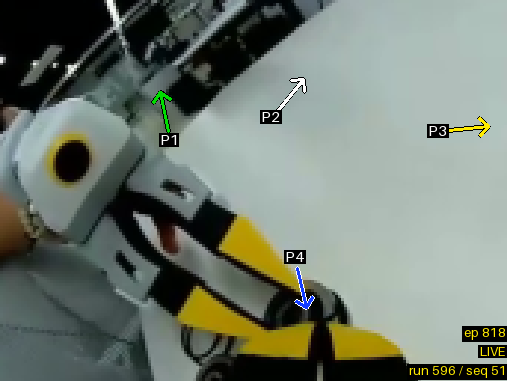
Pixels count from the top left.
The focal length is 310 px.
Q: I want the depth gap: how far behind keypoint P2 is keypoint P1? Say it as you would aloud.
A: three thousand fifteen millimetres
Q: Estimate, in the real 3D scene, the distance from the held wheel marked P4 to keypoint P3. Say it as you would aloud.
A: one hundred fifty-three millimetres
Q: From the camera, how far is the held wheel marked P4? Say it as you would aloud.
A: one hundred thirty-eight millimetres
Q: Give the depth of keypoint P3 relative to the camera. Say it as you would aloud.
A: one hundred forty-five millimetres
